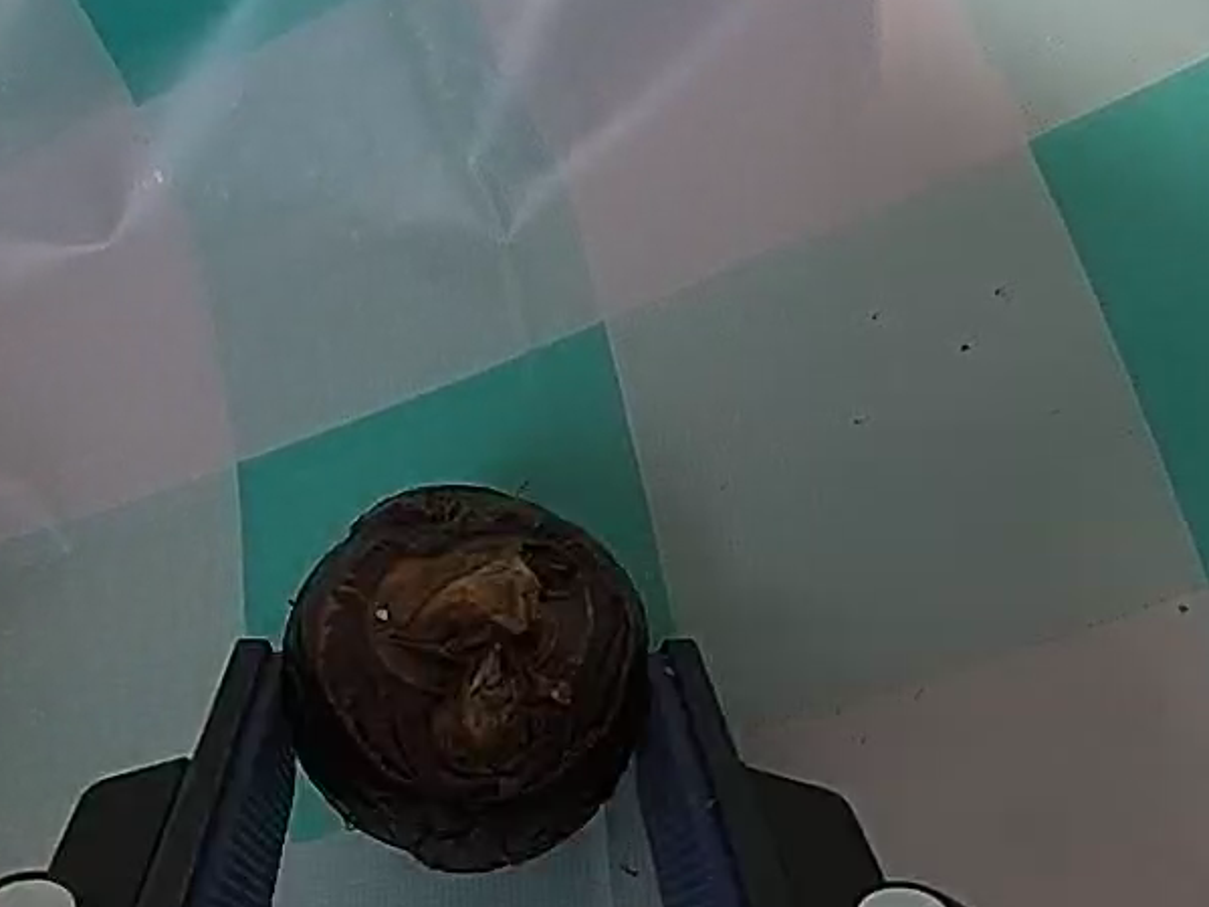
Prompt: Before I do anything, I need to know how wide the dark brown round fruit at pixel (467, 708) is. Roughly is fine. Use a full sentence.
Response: A gripper closing on the dark brown round fruit at pixel (467, 708) needs an opening of about 0.03 meters.

